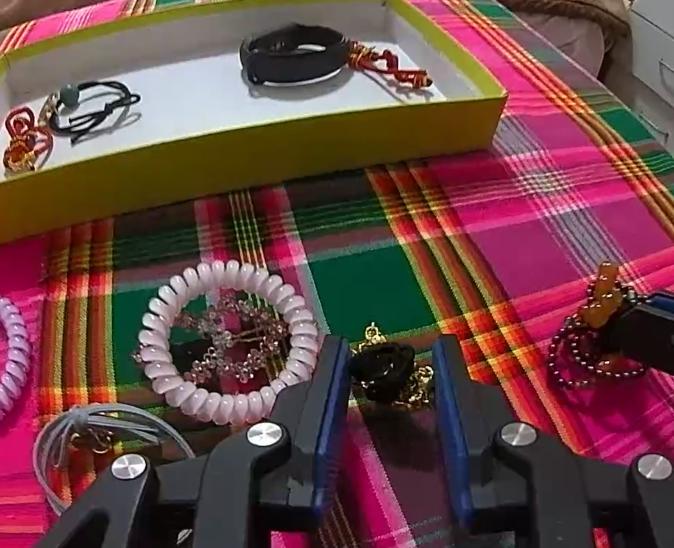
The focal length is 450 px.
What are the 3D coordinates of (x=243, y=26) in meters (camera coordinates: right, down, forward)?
(-0.066, -0.162, 0.264)

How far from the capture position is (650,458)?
0.210 feet

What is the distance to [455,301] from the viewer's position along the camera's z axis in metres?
0.163

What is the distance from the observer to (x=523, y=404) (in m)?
0.138

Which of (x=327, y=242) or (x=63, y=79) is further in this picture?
(x=63, y=79)

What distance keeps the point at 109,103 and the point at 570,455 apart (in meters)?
0.249

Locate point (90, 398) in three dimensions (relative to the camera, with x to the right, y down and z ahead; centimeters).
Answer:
(-8.4, 4.3, 13.2)

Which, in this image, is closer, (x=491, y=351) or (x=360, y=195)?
(x=491, y=351)

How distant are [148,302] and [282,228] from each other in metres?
0.061

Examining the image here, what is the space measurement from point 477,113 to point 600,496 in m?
0.175

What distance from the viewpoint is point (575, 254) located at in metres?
0.180

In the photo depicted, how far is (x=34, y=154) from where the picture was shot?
188mm

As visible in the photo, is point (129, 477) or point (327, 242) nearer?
point (129, 477)

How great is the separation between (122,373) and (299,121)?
4.48 inches

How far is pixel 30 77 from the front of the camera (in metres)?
0.232

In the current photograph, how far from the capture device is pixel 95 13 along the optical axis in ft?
1.037

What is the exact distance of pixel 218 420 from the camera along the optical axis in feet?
0.409

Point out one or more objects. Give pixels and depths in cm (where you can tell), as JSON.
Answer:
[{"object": "black band", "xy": [293, 55]}, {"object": "yellow tray", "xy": [223, 158], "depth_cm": 17.3}, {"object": "grey cord", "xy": [105, 434]}, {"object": "dark red bead bracelet", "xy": [591, 357]}, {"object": "black-and-gold hair tie", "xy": [388, 371]}, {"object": "pink coil bracelet", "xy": [230, 342]}]
